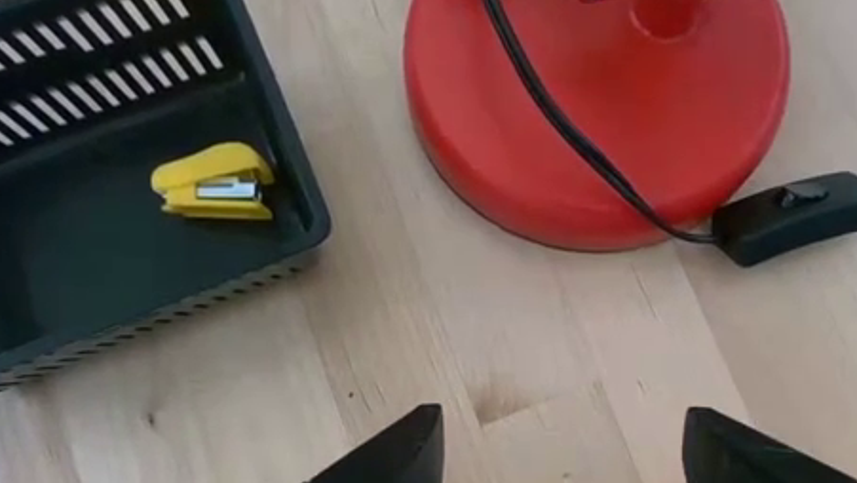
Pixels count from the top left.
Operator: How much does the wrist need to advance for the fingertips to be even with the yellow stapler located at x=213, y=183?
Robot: roughly 0.130 meters
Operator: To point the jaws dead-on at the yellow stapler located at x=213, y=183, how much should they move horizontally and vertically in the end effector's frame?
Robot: 0.119 meters to the left; 0.028 meters up
